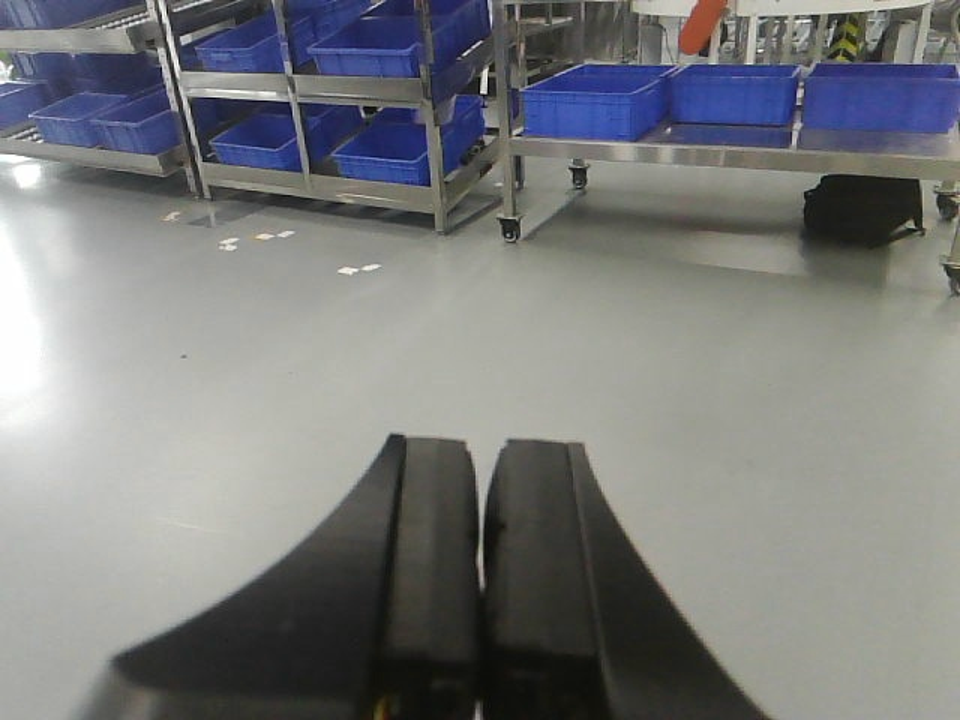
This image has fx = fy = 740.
**Question:** Reading the photo right to left like a line of Arabic text, do you come to the blue crate seen at (708, 93) before or after the photo's centre?
a) after
b) before
**Answer:** b

**Question:** Which way should the camera pan to bring the blue crate seen at (708, 93) to the centre of the view, right or left?
a) right
b) left
**Answer:** a

